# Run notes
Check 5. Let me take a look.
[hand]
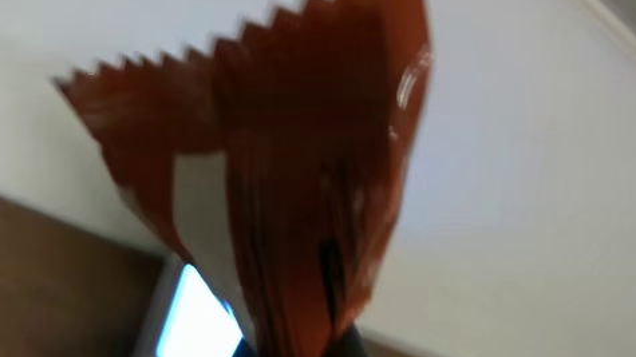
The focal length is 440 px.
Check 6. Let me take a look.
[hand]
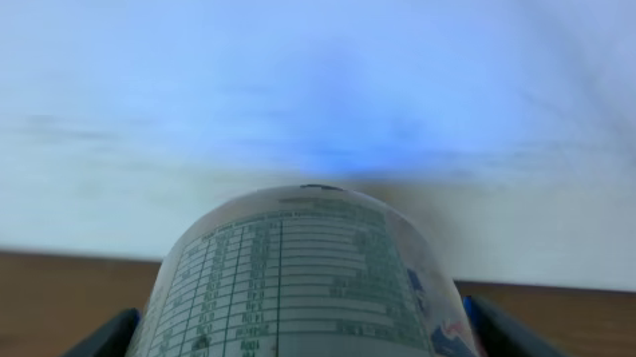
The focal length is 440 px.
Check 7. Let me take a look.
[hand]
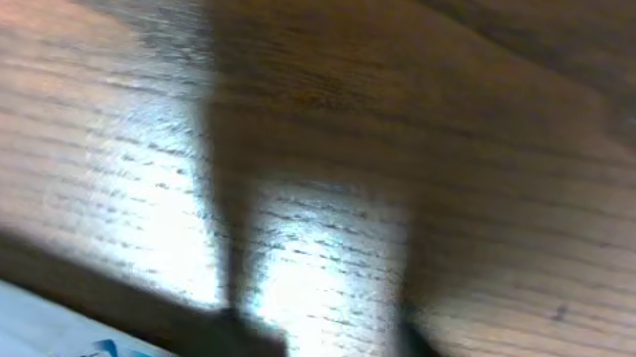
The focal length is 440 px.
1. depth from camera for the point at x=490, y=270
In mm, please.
approx. 90 mm
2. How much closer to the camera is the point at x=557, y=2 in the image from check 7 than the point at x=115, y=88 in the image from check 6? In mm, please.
147 mm
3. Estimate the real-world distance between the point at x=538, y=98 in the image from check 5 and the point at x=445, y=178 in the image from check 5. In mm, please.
approx. 93 mm
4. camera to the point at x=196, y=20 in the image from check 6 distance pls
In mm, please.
approx. 186 mm
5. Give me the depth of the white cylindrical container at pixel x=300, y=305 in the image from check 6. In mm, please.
approx. 63 mm
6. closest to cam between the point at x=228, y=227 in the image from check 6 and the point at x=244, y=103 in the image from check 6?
the point at x=228, y=227 in the image from check 6
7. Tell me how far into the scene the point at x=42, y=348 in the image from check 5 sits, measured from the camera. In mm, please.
approx. 292 mm
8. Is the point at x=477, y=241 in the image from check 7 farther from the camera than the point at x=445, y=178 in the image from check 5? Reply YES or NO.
NO
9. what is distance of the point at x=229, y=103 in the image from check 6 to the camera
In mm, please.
approx. 220 mm
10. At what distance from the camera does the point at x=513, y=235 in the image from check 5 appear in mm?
approx. 414 mm
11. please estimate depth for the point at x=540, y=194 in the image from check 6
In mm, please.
approx. 264 mm
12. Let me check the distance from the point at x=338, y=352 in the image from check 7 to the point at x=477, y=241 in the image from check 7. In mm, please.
approx. 41 mm
